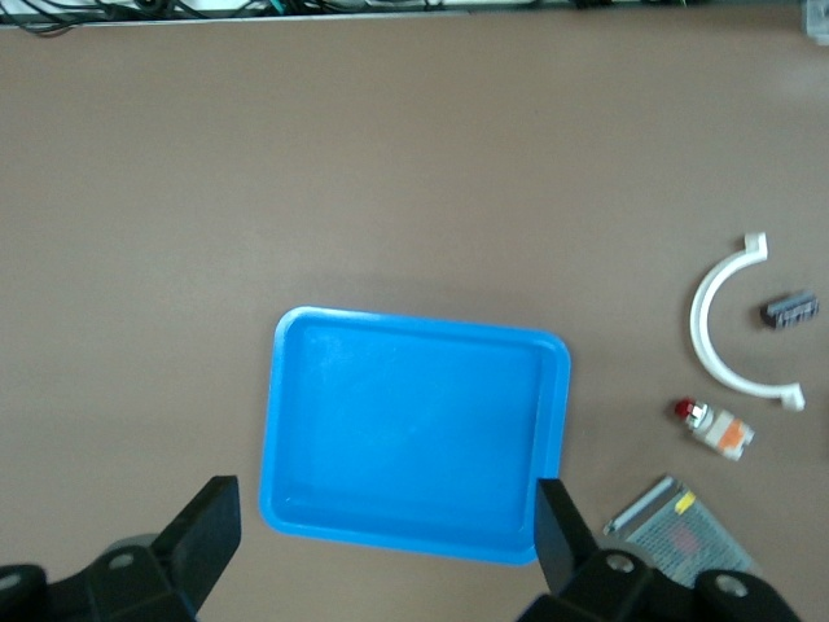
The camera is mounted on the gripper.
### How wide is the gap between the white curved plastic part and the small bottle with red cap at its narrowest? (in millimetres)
26 mm

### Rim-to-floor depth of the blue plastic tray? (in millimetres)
26 mm

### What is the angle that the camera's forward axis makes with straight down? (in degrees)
3 deg

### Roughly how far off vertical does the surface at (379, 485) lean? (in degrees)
90 deg

